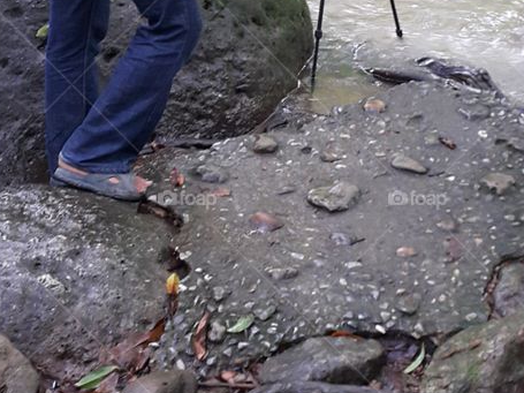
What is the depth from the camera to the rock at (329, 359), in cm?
299.2
